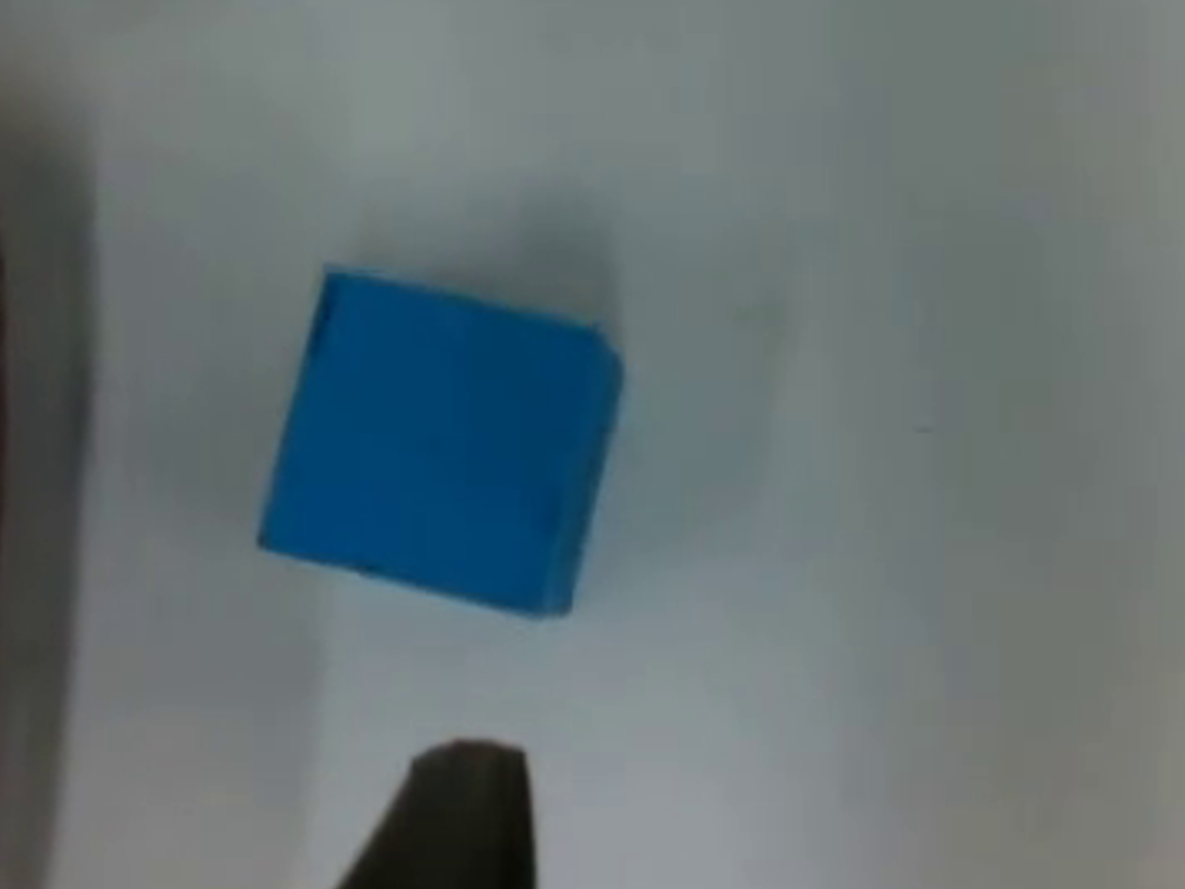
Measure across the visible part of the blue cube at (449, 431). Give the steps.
Real span ≈ 4.9 cm
Edge pixels: (411, 582), (482, 301)
Span in pixels = √((482 − 411)² + (582 − 301)²) = 290 px
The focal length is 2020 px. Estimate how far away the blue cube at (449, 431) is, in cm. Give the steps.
Depth = focal length × real span / span in pixels = 2020 × 4.9 / 290 = 34.1 cm
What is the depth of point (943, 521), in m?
0.385
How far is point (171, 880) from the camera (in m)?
0.386
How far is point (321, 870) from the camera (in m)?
0.384
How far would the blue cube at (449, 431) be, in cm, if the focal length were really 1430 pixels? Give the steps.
Depth = focal length × real span / span in pixels = 1430 × 4.9 / 290 = 24.2 cm
